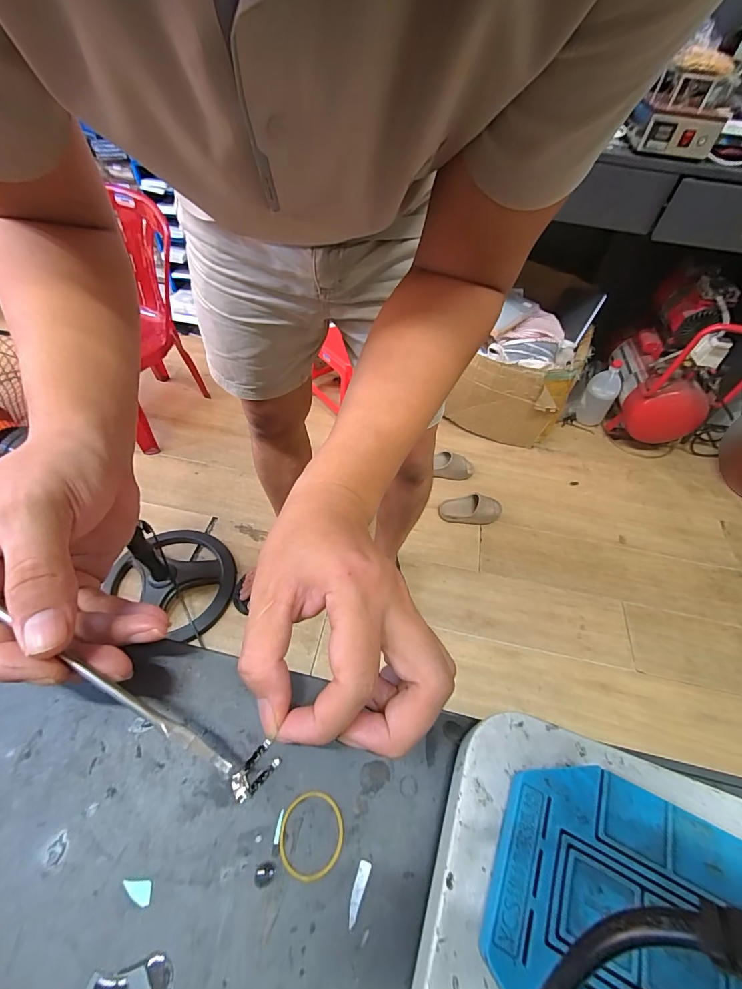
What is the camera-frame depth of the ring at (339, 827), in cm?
17.0
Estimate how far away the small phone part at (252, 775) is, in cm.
18.1
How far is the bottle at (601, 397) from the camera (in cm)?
147.2
